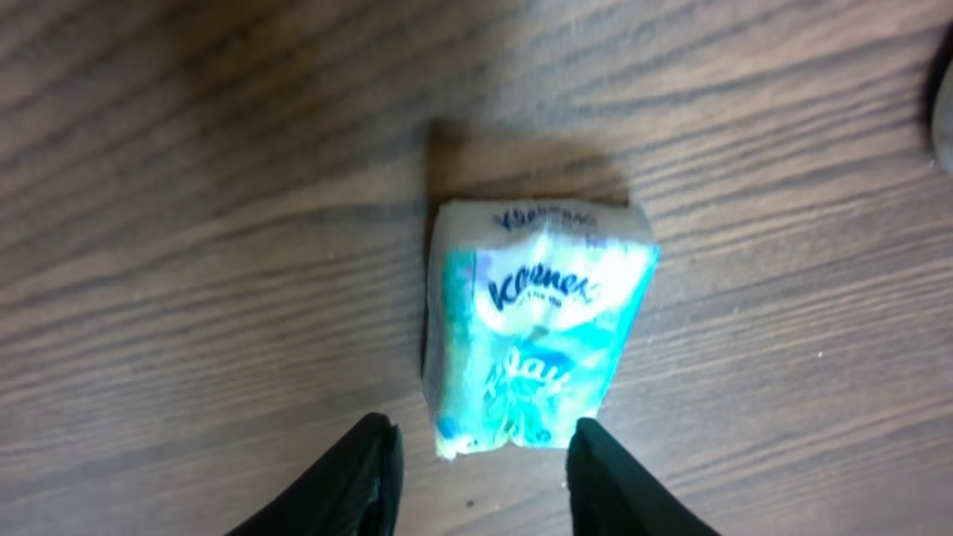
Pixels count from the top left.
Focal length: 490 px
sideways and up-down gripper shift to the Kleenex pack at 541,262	Right: 1.5 cm, then up: 2.7 cm
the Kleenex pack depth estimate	10.5 cm
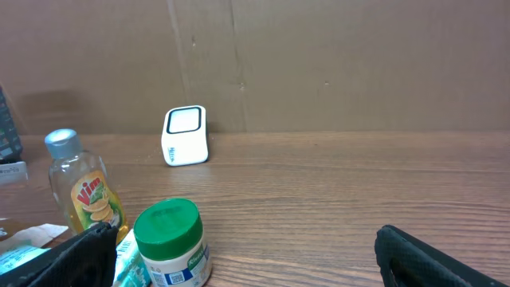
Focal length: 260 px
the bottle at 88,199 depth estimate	30.8 cm
